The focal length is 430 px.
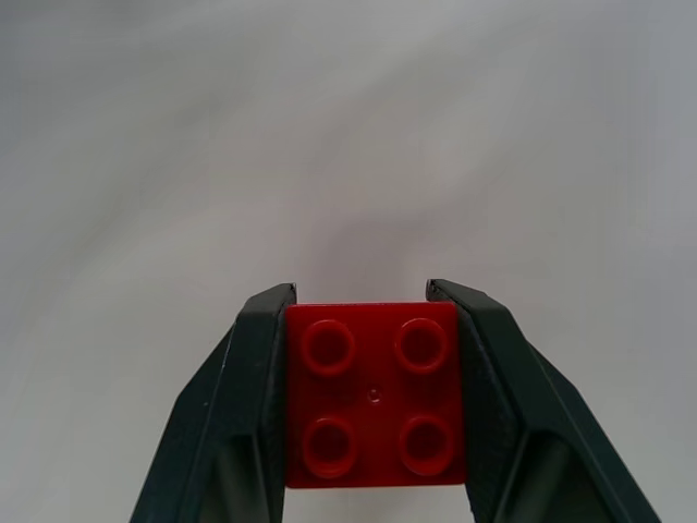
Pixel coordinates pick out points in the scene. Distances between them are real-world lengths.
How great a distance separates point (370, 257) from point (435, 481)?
0.254 feet

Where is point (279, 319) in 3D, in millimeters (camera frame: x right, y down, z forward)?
(-11, 10, 74)

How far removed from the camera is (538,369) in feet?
0.205

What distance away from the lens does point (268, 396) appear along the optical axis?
0.061 metres

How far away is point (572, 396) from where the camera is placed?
2.40 inches

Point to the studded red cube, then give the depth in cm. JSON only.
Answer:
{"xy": [375, 392], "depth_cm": 7.4}

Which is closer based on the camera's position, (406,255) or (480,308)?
(480,308)

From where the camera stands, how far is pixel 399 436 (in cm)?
7.2

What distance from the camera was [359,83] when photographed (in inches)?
6.33

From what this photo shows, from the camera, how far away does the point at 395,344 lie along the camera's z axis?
0.245ft

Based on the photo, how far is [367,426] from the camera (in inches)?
2.86

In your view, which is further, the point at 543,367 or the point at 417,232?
the point at 417,232

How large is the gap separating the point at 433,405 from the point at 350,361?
0.016 metres

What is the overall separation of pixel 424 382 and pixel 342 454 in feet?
0.060

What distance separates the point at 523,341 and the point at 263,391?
0.041m

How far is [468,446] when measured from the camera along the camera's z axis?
0.070 m

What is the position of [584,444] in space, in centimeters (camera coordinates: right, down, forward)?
(3.3, 2.5, 5.7)
